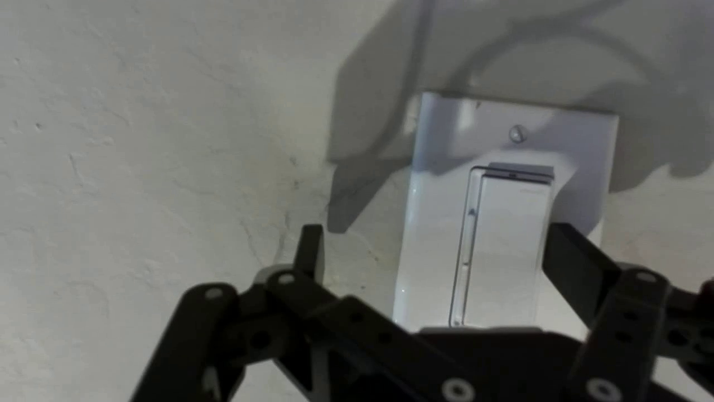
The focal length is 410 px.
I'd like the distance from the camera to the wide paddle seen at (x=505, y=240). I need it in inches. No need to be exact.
Roughly 6 inches.
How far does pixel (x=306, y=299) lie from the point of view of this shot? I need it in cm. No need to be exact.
11 centimeters or so.
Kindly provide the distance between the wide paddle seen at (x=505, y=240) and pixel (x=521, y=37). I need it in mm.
84 millimeters
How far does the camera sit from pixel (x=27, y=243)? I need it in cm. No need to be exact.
Maybe 18 centimeters.
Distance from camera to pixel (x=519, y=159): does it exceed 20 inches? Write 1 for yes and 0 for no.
0
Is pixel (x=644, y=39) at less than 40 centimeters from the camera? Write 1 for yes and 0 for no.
1
